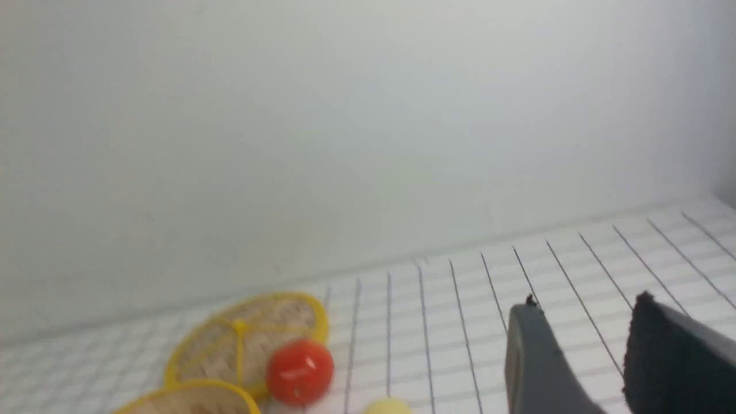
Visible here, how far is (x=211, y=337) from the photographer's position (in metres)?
0.659

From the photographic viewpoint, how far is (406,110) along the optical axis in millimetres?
658

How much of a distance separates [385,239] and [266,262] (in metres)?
0.179

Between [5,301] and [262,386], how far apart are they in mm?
500

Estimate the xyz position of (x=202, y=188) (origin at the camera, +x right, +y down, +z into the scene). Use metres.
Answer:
(-0.240, -0.037, 0.710)

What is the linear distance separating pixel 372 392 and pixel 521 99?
392mm

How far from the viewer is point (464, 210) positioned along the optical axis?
0.727 metres

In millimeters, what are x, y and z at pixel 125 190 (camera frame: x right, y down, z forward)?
(-343, -36, 708)

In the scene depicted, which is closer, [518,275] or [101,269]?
[518,275]

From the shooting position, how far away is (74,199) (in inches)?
28.11

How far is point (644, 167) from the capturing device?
2.287ft

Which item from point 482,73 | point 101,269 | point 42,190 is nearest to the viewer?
point 482,73

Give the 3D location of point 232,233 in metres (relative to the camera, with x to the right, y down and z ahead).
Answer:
(-0.210, 0.024, 0.744)

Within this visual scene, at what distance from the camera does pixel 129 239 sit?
74.7 centimetres

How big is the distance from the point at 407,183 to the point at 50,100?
458 mm

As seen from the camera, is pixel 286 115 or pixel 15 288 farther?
pixel 15 288

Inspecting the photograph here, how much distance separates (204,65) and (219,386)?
37.0 centimetres

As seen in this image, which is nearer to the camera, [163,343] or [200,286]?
[163,343]

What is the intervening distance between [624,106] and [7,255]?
874 millimetres

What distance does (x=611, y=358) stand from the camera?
51.6 cm

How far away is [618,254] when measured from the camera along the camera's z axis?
0.640 meters

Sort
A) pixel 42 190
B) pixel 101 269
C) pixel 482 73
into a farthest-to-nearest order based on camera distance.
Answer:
pixel 101 269 > pixel 42 190 > pixel 482 73

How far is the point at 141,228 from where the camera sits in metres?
0.739
